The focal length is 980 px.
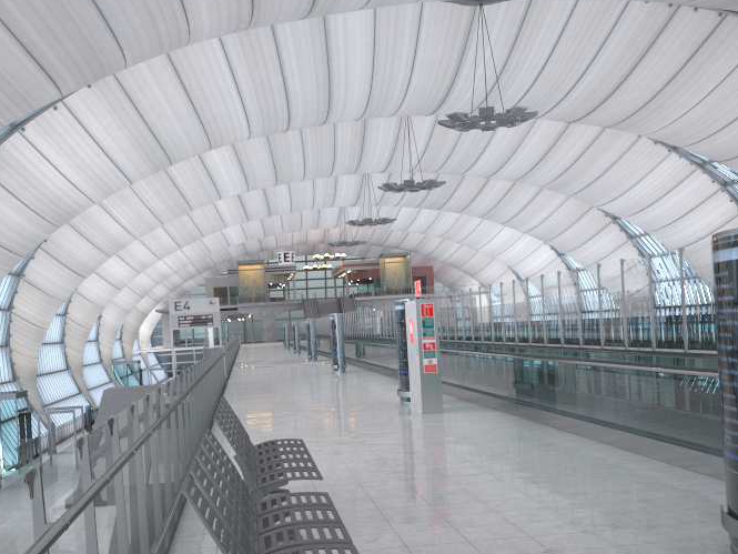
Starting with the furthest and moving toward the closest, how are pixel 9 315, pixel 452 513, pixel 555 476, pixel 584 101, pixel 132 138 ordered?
pixel 9 315, pixel 584 101, pixel 132 138, pixel 555 476, pixel 452 513

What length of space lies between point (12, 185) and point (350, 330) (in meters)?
18.7

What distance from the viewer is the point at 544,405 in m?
13.4

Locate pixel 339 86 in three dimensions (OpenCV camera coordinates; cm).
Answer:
(-135, -852, 4445)

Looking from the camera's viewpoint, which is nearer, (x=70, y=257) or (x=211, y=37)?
(x=211, y=37)

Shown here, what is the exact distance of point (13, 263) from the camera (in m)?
46.1

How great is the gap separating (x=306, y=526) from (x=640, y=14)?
134 ft

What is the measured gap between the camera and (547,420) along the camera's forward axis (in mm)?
12927

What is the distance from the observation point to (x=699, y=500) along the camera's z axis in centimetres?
743

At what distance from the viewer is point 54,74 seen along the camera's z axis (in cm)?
2793

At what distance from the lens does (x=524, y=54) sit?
144 ft

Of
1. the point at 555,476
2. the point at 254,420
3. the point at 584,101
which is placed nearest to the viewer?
the point at 555,476

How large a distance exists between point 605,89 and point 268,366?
2069cm

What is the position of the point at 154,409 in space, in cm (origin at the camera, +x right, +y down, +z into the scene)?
(-164, 101, 748)

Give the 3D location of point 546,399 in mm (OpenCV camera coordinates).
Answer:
(2396, 1651, 13287)

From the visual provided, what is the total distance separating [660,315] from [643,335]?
679 millimetres

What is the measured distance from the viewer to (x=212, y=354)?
20442mm

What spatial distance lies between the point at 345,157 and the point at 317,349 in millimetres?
14715

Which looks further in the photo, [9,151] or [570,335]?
[9,151]

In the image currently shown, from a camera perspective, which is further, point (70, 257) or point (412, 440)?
point (70, 257)

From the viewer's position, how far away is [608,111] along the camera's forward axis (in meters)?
48.9

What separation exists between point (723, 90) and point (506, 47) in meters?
10.6

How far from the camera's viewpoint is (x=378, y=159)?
64.7 meters
